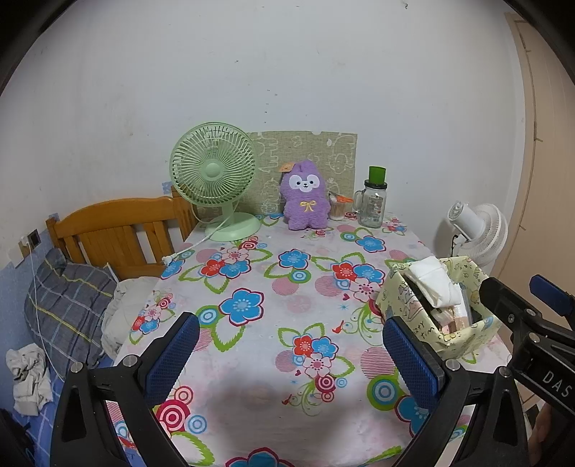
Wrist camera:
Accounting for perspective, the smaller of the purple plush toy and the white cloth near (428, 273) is the white cloth.
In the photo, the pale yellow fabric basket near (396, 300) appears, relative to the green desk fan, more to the right.
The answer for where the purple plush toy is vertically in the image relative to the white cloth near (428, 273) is up.
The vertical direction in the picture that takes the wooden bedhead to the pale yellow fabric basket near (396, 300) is down.
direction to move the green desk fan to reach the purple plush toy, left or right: right
